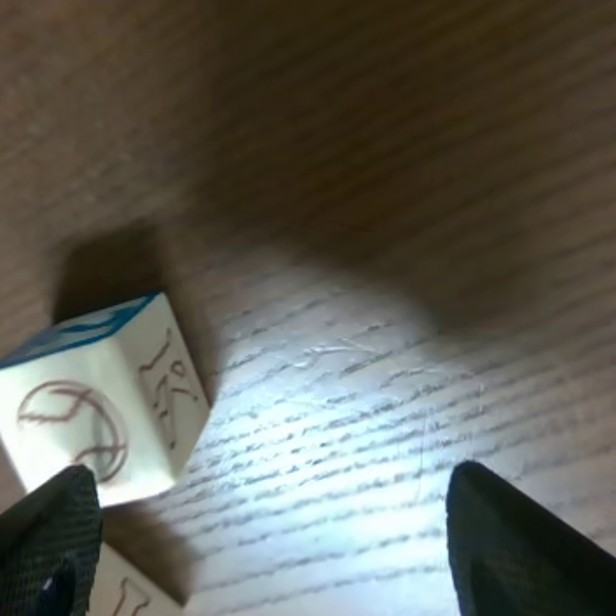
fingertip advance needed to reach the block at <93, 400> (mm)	10
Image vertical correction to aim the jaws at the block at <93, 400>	up
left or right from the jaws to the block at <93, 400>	left
